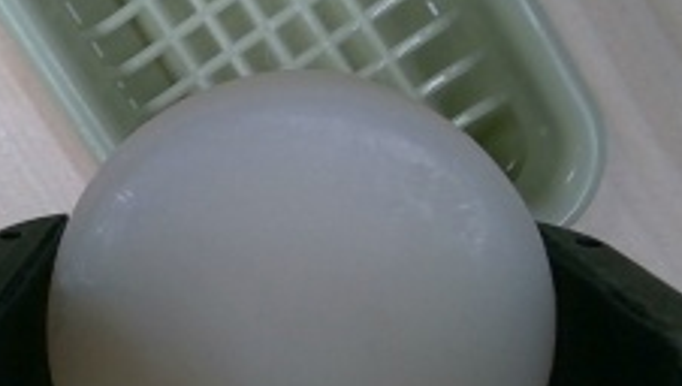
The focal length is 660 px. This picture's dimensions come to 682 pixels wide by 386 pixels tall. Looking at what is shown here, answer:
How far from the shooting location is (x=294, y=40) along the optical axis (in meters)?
0.139

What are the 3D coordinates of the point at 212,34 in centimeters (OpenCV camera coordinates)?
(-2.8, -3.4, 14.0)

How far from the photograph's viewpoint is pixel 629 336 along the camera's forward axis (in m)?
0.077

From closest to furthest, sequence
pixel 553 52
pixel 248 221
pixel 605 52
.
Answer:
1. pixel 248 221
2. pixel 553 52
3. pixel 605 52

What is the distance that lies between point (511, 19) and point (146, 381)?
0.096m

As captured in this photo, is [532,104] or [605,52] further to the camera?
[605,52]

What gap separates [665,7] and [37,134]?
0.149 metres

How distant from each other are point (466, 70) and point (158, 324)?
0.093m

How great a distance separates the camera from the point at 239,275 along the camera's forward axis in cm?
7.3

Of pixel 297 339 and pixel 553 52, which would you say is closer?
pixel 297 339

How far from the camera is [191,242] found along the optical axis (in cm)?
7.2

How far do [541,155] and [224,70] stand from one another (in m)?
0.067

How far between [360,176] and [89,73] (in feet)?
0.245

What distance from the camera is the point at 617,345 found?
3.10 inches

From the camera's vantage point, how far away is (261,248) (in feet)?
0.239

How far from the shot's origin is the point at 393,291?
75 millimetres

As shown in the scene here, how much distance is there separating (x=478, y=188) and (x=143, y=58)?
8.8cm

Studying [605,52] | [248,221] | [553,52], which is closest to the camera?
[248,221]

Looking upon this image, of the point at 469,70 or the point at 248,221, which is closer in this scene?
the point at 248,221

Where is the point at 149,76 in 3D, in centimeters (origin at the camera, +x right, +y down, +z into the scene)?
(-4.2, -2.6, 13.9)

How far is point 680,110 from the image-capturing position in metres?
0.169

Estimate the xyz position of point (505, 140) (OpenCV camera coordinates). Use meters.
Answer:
(0.034, -0.011, 0.149)

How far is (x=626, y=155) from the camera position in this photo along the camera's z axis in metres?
0.169
